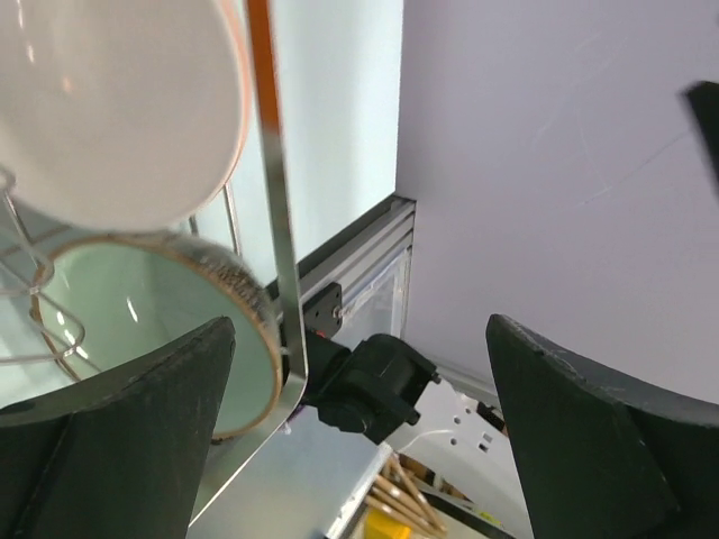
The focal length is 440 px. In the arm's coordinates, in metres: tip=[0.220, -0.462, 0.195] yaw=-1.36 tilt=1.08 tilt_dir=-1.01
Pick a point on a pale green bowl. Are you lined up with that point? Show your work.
Pale green bowl: at (140, 291)
Where the gripper would land, going straight down: (216, 273)
Offset right in the picture ≈ -0.007 m
Offset up in the picture ≈ -0.021 m
Picture right, in the arm's axes = (cos(yaw), sin(yaw)) = (cos(-1.36), sin(-1.36)) = (0.209, -0.978)
Picture up, in the arm's axes = (-sin(yaw), cos(yaw)) = (0.978, 0.209)
Move = offset right × picture right + offset up × picture up = -0.007 × (0.209, -0.978) + (-0.021) × (0.978, 0.209) = (-0.022, 0.002) m
Target = tip + move = (0.220, -0.462) + (-0.022, 0.002) = (0.198, -0.460) m
Length of the move = √((-0.022)² + 0.002²) = 0.022 m
Lined up (within 0.02 m)? 0.022 ≥ 0.02, so no
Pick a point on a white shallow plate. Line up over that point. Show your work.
White shallow plate: at (120, 92)
Where the gripper would land, going straight down: (216, 273)
Offset right in the picture ≈ -0.002 m
Offset up in the picture ≈ 0.068 m
Picture right, in the arm's axes = (cos(yaw), sin(yaw)) = (cos(-1.36), sin(-1.36)) = (0.209, -0.978)
Picture up, in the arm's axes = (-sin(yaw), cos(yaw)) = (0.978, 0.209)
Move = offset right × picture right + offset up × picture up = -0.002 × (0.209, -0.978) + 0.068 × (0.978, 0.209) = (0.066, 0.016) m
Target = tip + move = (0.220, -0.462) + (0.066, 0.016) = (0.286, -0.446) m
Length of the move = √(0.066² + 0.016²) = 0.068 m
Lined up to begin with (within 0.02 m)? 0.068 ≥ 0.02, so no
